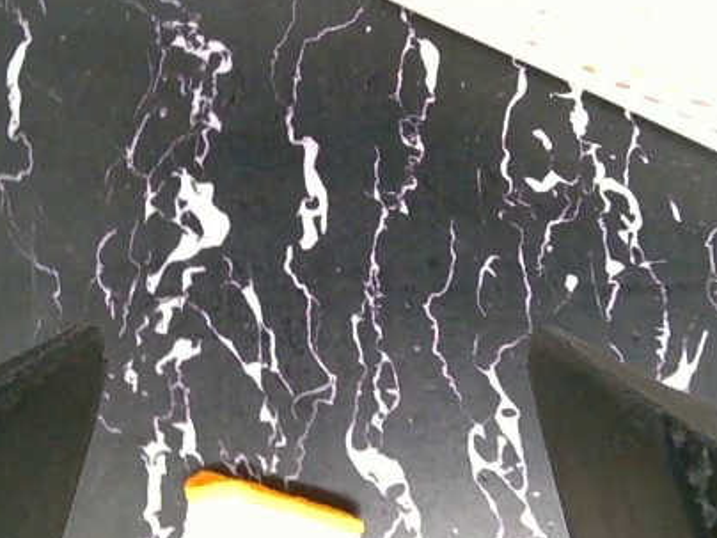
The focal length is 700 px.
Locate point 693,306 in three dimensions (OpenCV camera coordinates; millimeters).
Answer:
(153, 17, 327)

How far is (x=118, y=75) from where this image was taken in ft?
1.07

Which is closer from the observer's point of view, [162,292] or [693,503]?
[693,503]

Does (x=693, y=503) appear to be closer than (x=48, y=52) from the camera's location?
Yes

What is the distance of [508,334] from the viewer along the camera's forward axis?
0.32 m

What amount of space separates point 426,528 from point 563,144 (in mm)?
186

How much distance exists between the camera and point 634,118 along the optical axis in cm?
33.2

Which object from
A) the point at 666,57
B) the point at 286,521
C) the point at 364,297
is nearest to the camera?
the point at 666,57

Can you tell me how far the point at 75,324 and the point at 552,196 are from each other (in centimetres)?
22.9

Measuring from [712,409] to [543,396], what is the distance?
0.153ft

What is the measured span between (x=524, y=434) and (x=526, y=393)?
0.02m

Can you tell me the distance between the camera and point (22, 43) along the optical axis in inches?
12.77

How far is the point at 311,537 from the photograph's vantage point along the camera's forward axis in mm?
299

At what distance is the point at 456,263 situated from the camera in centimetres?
32.4

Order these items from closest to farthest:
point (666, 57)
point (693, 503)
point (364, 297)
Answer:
point (693, 503), point (666, 57), point (364, 297)

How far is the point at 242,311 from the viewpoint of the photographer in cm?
31.9

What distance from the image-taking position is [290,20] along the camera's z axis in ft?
1.08

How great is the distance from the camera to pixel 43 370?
115 millimetres

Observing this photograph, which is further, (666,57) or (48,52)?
(48,52)

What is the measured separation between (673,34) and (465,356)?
15.5 centimetres

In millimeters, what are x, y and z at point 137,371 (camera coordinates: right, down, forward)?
(-101, 47, 315)

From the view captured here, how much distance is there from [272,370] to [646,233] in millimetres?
184

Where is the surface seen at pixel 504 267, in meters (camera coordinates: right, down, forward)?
(0.067, -0.001, 0.325)
